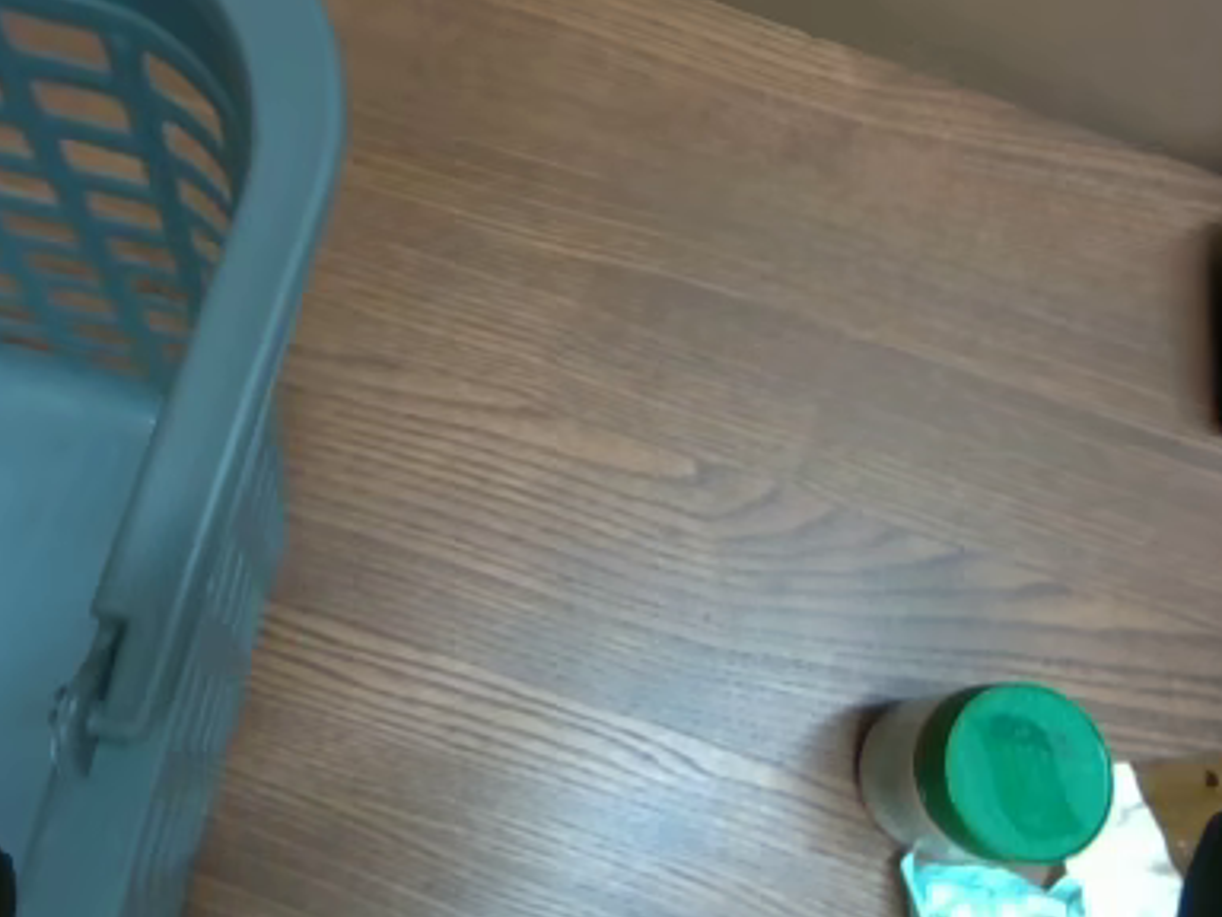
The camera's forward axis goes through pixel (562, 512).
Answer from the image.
In inches, what is the displacement from the camera's optical center to the jar? Use the axes x right, y down, z forward.
6.1, 3.6, 14.8
